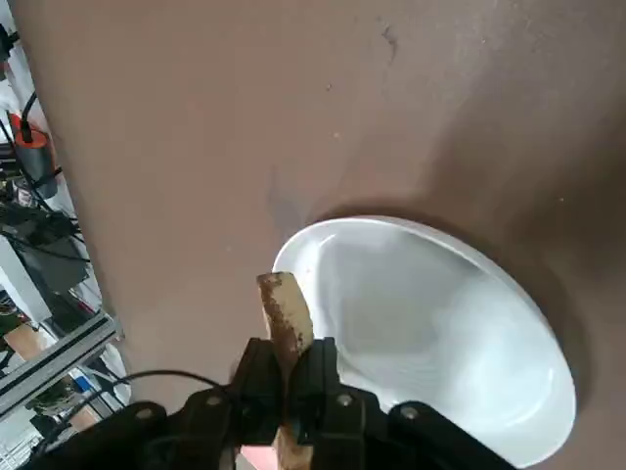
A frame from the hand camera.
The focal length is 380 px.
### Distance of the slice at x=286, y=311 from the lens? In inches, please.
About 5.5in

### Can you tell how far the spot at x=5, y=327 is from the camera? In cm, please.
About 145.1cm

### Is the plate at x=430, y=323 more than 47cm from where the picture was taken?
Nope

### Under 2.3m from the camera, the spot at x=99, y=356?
Yep

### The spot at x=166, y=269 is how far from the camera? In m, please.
About 0.411m

